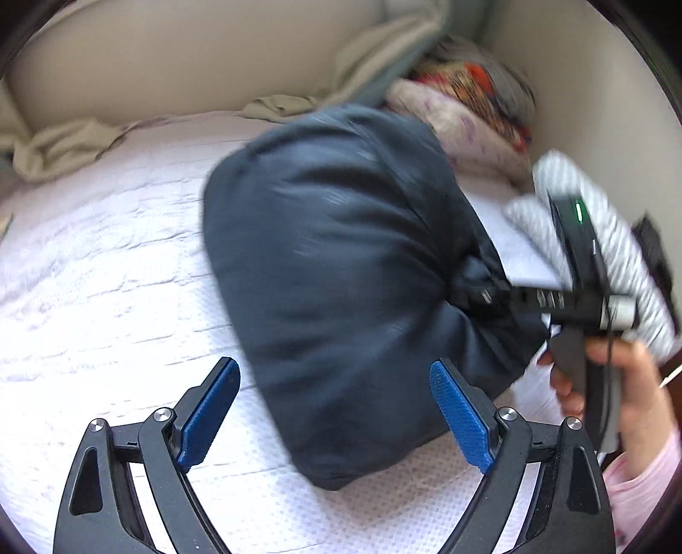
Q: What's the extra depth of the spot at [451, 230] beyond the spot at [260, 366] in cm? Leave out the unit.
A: 3.6
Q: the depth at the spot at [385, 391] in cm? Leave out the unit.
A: 14.0
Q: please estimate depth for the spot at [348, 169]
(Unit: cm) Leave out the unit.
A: 19.5
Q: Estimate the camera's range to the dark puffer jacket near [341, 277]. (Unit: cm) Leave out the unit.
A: 16.9
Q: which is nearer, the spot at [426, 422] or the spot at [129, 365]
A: spot at [426, 422]
